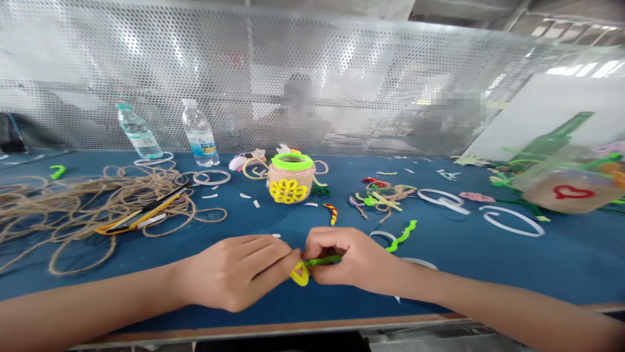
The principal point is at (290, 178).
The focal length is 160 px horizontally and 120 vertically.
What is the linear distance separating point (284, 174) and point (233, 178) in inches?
8.40

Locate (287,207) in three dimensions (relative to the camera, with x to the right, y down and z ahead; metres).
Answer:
(-0.006, 0.080, 0.323)

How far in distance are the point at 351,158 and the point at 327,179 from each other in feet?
0.932

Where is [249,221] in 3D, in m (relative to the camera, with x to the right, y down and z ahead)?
(-0.074, 0.102, 0.282)

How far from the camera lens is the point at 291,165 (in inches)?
10.65

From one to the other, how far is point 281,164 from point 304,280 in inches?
8.18

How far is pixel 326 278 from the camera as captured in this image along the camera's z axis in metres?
0.147

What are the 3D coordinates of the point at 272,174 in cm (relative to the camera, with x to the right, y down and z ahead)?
(-3.4, -0.9, 29.2)

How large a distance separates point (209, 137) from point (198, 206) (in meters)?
0.272

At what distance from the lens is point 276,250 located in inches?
5.70

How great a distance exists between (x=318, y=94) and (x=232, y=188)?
3.610 ft

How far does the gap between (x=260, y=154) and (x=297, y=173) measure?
31.9 cm

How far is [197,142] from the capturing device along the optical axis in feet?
1.418

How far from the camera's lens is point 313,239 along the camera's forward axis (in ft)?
0.567

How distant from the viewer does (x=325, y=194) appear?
0.371 meters

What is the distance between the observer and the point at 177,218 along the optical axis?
273 millimetres

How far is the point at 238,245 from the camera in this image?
0.145 meters

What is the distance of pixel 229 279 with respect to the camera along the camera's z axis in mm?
119
